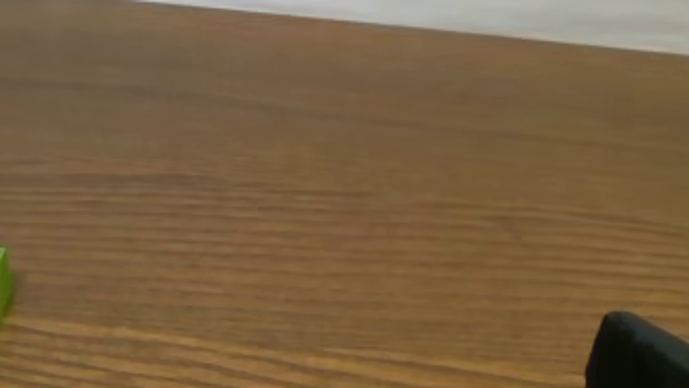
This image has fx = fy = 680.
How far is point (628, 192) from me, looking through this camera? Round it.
47cm

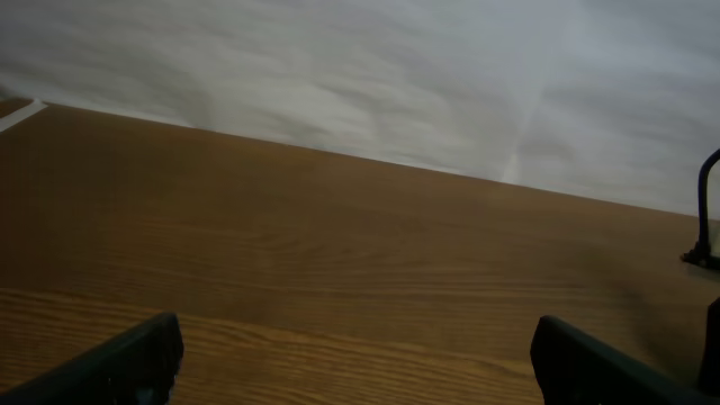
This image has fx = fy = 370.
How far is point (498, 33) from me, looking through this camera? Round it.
53cm

